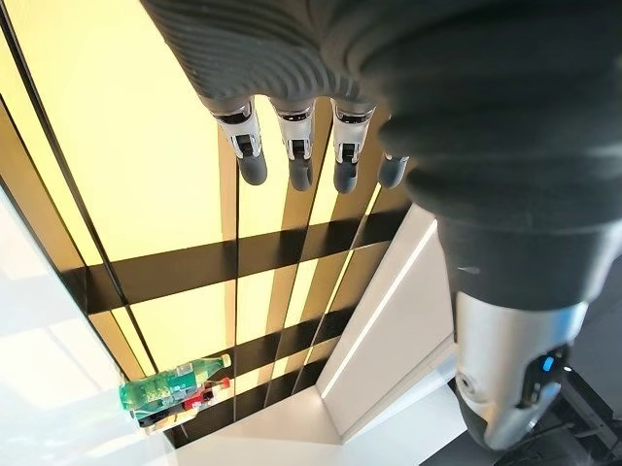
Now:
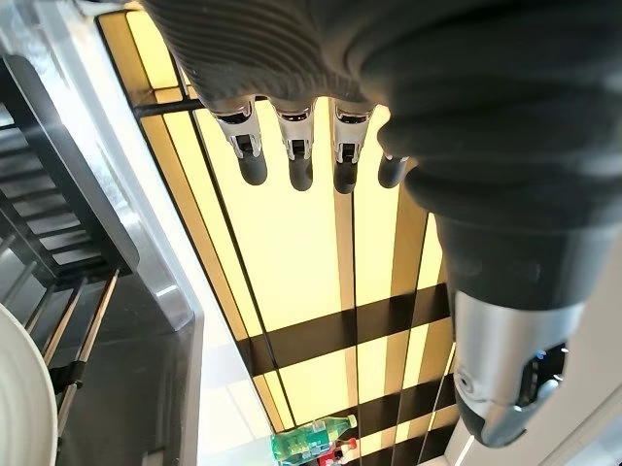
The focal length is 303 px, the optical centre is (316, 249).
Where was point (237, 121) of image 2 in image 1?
on the gripper
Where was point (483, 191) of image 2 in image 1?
on the gripper
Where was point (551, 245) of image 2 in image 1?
on the gripper
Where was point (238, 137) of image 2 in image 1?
on the gripper
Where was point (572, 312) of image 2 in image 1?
on the gripper
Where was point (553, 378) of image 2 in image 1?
on the gripper
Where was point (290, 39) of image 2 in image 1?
on the gripper
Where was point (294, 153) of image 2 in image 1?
on the gripper
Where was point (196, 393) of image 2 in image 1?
out of view
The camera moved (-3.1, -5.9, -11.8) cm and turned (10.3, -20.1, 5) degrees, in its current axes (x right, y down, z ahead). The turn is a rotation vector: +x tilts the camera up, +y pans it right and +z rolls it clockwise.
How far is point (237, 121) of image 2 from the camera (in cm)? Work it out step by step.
Same point in image 1: it moves with the camera, so can't triangulate
Estimated depth ≈ 12.4 cm
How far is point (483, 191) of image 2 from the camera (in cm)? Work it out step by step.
Same point in image 1: it moves with the camera, so can't triangulate
Estimated depth ≈ 5.8 cm
